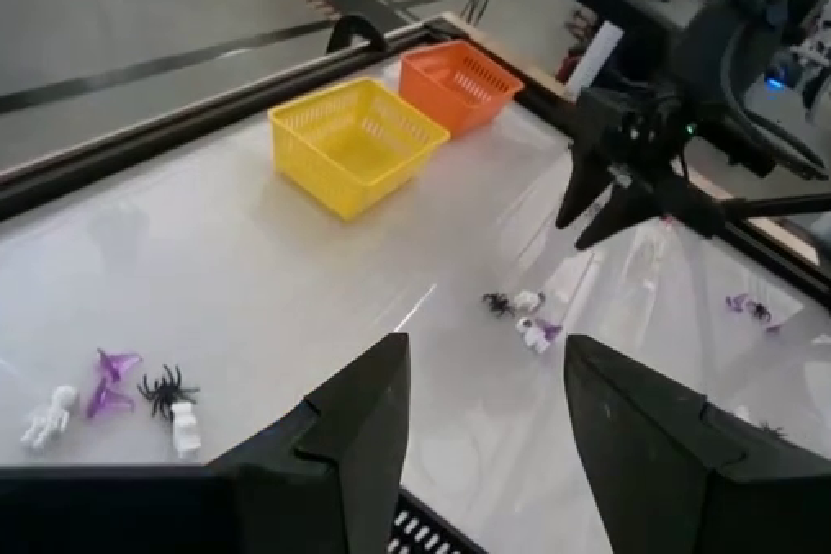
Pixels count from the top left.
Q1. What is the two-direction offset between the gripper axis and the black plastic spider seen at (166, 393)?
1: right 17.7 cm; down 12.6 cm
2: left 17.7 cm; down 12.6 cm
3: right 17.7 cm; up 12.6 cm
4: left 17.7 cm; up 12.6 cm
A1. 2: left 17.7 cm; down 12.6 cm

Q2. Quick one: depth of the black plastic spider seen at (166, 393)?
1: 58.3 cm
2: 106.7 cm
3: 31.8 cm
4: 17.4 cm
A2. 3: 31.8 cm

